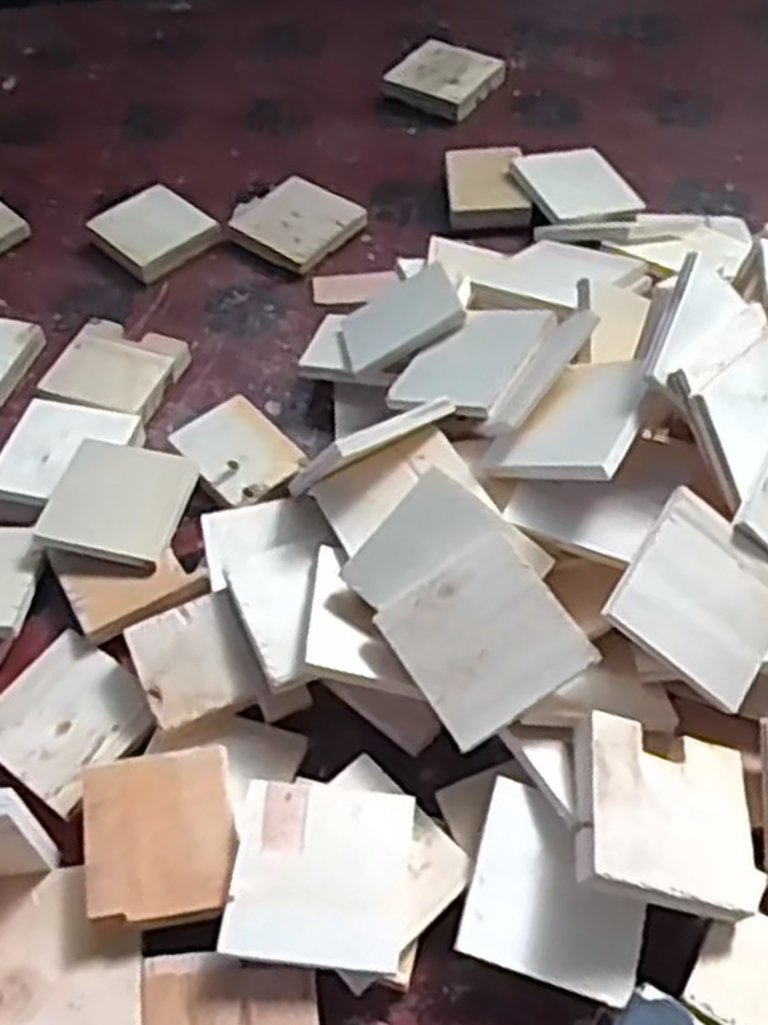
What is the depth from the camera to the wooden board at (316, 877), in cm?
52.6
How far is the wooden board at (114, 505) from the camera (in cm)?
69.1
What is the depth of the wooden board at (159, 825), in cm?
55.6
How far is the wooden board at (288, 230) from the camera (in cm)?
90.1
